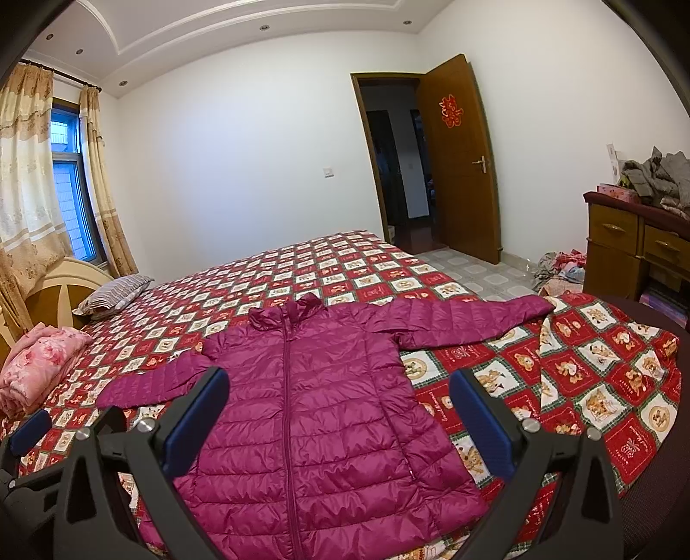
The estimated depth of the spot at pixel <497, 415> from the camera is 2.9 inches.
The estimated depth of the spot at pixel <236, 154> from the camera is 82.0 inches.
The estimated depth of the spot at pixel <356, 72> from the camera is 78.5 inches.
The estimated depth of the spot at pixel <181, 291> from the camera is 49.1 inches.
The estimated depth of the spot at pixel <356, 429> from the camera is 12.9 inches.
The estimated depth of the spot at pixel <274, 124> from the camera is 81.2 inches.
